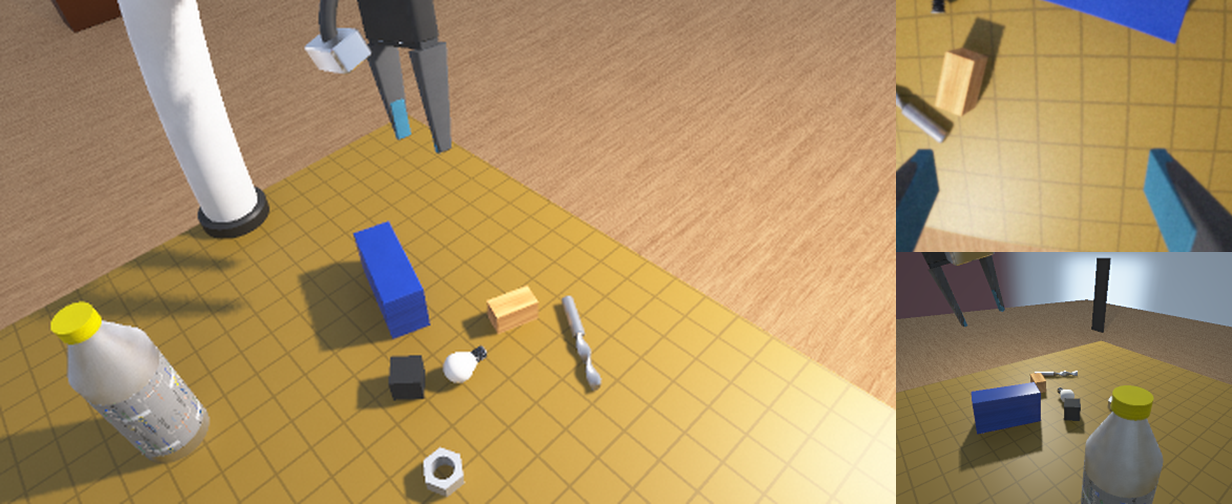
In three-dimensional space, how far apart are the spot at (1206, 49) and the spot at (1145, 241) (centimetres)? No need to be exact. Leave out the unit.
18
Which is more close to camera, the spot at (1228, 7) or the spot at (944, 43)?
spot at (1228, 7)
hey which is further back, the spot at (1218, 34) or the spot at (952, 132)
spot at (952, 132)
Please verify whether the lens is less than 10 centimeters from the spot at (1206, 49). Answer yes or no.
No.
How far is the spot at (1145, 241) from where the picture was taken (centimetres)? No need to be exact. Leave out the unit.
31
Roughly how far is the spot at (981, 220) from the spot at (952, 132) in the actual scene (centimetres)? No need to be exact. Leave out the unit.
9
